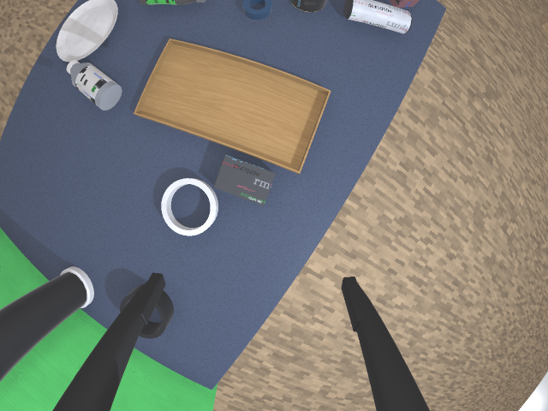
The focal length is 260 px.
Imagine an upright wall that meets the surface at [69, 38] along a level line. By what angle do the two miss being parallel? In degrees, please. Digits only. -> 88
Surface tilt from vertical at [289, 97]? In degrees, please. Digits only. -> 90
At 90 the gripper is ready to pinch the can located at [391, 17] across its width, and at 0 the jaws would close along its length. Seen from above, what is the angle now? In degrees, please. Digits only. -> 4
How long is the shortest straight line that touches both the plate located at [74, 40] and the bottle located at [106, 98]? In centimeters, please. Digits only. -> 0.8
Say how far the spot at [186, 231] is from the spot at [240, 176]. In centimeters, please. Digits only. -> 12.8
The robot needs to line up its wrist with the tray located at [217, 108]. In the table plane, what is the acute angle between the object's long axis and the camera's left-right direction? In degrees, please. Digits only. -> 21
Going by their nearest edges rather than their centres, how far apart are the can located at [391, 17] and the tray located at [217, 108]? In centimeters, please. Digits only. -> 16.8
